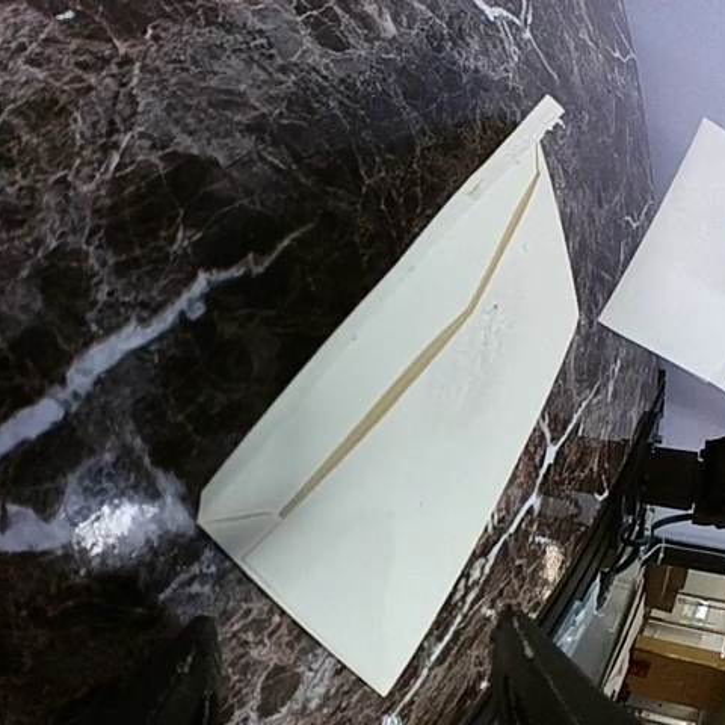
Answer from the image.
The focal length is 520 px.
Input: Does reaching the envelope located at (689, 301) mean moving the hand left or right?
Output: right
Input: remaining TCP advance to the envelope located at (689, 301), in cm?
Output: 17.3
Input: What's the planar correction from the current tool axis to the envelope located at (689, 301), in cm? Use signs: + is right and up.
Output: [18.5, 2.1]
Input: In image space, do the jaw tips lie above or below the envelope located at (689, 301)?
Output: below
